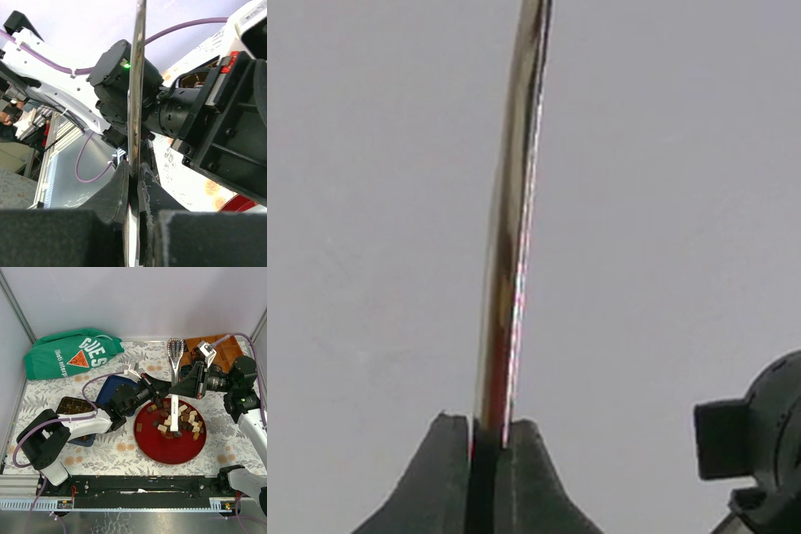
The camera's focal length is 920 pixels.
How long would a straight line from the point at (x=739, y=136) to the point at (x=397, y=326) be?
A) 47.2 cm B) 27.3 cm
B
What's the depth to the point at (x=397, y=326)?
A) 31.5 cm B) 15.1 cm C) 65.6 cm
C
Compute the depth of the point at (x=741, y=103) in camera coordinates.
A) 36.3 cm B) 63.6 cm
B
